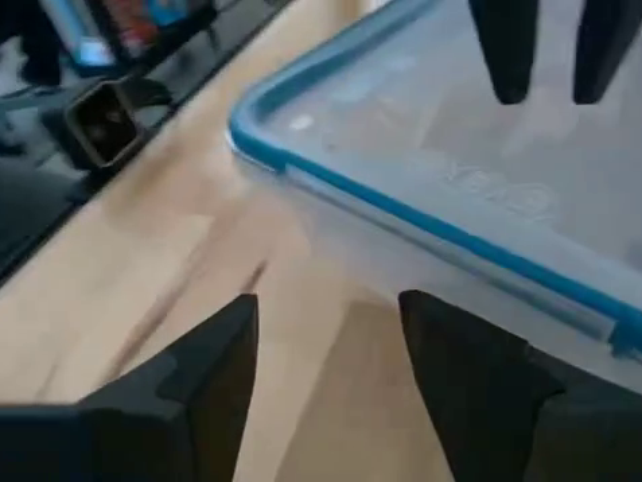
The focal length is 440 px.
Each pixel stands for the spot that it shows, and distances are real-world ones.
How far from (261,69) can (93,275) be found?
0.765 ft

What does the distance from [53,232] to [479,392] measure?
26.7 cm

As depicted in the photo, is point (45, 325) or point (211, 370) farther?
point (45, 325)

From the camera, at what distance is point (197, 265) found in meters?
0.21

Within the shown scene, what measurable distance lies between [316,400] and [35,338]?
14.2 centimetres

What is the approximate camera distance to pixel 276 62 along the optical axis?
0.38 m

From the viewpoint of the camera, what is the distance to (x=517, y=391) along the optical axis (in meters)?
0.07

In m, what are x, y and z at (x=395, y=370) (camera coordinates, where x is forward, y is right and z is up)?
(0.160, 0.027, -0.047)

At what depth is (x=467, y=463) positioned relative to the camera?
7.9cm

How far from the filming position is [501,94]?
142mm

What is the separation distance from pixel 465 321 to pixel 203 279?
147mm

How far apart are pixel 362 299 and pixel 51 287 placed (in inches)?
6.50

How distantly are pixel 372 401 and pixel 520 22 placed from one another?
0.13 metres

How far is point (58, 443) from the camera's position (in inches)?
1.26

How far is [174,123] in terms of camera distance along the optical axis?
33.1 centimetres

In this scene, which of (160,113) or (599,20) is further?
(160,113)

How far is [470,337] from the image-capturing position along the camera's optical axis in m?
0.08

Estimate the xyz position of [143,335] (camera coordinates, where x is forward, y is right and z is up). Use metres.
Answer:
(0.190, -0.079, -0.042)

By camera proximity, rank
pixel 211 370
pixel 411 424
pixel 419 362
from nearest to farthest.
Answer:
pixel 211 370 → pixel 419 362 → pixel 411 424

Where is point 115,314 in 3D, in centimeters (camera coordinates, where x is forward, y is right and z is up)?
(20.2, -9.8, -3.5)

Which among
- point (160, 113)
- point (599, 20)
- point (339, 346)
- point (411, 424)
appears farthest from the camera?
point (160, 113)

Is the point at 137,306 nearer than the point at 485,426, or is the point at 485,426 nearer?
the point at 485,426

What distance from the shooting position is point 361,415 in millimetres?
150
